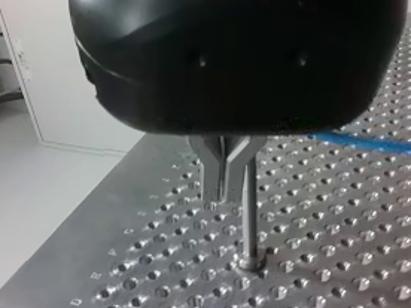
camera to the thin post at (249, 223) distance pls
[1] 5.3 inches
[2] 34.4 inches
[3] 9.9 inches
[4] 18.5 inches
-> 3
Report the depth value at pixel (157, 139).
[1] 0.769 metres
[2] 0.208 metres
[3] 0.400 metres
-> 3
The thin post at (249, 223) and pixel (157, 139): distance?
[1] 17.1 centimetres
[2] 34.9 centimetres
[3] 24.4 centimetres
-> 1
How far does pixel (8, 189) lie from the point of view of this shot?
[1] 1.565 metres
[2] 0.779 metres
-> 1
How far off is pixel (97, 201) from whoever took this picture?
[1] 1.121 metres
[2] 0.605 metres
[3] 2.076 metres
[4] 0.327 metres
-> 4
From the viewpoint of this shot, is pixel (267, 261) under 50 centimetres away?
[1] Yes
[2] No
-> 1
